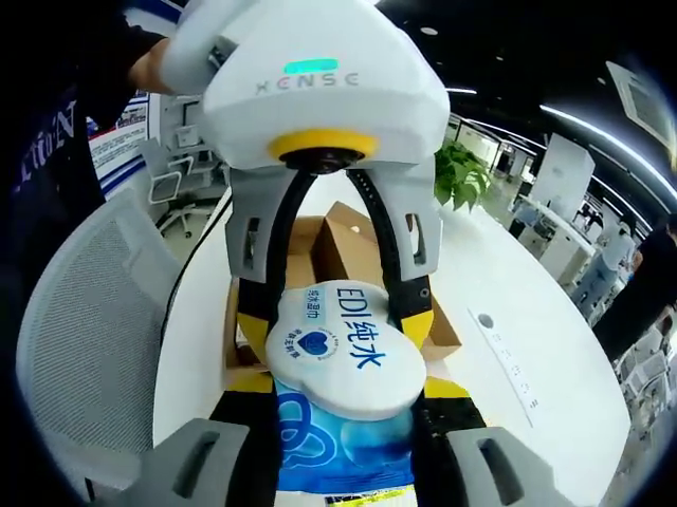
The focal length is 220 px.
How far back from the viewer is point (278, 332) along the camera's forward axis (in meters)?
0.105

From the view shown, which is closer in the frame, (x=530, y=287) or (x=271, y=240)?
(x=271, y=240)

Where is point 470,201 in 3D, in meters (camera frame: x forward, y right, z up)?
(0.564, 0.355, 0.207)

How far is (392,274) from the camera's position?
112mm

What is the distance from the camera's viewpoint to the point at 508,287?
51.0 centimetres

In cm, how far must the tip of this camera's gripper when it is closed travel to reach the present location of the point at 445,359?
25.7

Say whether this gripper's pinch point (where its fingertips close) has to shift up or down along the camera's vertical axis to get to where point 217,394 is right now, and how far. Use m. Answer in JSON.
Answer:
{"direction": "down", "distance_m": 0.103}

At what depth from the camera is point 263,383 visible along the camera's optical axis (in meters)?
0.083

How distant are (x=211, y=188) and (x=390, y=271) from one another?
2629mm

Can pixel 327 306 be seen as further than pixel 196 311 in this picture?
No

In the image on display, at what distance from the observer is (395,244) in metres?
0.105

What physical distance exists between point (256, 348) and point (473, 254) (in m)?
0.656

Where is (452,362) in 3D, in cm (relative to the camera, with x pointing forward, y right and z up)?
(31.7, 16.9, -14.9)

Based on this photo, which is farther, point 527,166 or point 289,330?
point 527,166

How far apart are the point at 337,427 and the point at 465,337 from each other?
1.210ft

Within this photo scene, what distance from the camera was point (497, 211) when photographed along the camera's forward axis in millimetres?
3745

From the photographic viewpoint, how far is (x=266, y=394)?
76 mm

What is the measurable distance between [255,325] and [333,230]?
0.284 metres

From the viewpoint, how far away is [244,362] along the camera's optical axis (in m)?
0.225

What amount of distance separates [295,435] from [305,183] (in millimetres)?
110

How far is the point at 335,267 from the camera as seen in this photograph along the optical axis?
34.3 cm

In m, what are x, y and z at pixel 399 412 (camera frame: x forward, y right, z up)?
(0.073, 0.020, -0.055)

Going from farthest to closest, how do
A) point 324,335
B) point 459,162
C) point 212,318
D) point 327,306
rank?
1. point 459,162
2. point 212,318
3. point 327,306
4. point 324,335

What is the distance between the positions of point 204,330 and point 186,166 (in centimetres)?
230.5

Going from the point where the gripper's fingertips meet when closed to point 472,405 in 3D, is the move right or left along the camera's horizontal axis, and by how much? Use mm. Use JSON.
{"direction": "right", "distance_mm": 37}

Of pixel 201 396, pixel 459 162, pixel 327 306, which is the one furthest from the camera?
pixel 459 162

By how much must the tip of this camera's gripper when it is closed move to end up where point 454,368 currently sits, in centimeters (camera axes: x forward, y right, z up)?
(18.1, 15.9, -10.1)
